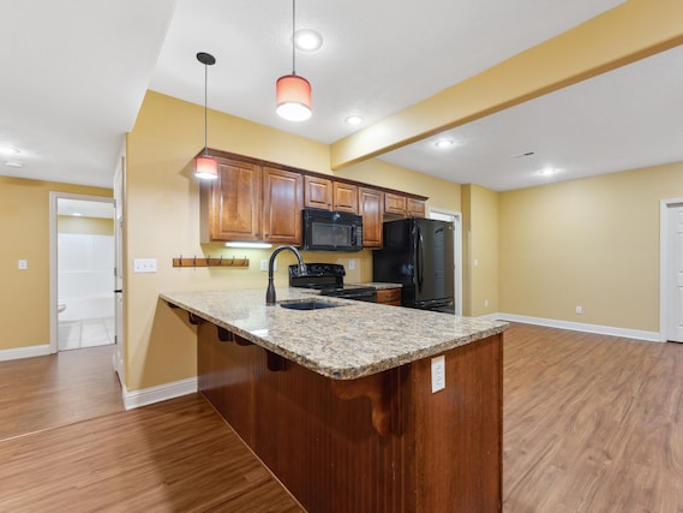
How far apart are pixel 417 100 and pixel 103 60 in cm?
220

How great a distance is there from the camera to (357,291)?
128 inches

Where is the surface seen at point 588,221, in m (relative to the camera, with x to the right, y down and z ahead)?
(4.03, -0.56, 4.97)

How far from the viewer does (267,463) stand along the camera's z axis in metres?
1.87

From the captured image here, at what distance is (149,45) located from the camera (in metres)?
1.68

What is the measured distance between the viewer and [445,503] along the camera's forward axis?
1.07 m

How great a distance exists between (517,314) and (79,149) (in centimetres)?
677

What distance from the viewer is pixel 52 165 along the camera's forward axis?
360 centimetres

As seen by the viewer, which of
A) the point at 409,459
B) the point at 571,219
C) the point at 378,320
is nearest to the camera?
the point at 409,459

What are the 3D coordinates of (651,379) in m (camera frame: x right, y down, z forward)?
(3.05, 1.21, 2.98)

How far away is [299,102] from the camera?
1519 millimetres

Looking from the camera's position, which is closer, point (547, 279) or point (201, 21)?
point (201, 21)

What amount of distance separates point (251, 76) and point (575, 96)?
106 inches

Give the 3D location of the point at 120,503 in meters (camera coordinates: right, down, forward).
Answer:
(-1.09, 1.22, 1.63)

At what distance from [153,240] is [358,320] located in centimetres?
210

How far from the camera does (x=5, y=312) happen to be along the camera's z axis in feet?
13.2

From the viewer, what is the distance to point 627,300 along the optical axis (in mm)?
4588

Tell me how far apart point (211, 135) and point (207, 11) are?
1259 millimetres

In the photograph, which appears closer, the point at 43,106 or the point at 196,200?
the point at 43,106

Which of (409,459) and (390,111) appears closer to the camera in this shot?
(409,459)

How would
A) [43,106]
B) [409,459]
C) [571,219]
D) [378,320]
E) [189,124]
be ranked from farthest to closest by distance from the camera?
1. [571,219]
2. [189,124]
3. [43,106]
4. [378,320]
5. [409,459]

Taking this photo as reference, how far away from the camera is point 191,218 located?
9.50ft

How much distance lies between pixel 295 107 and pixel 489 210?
5427 millimetres
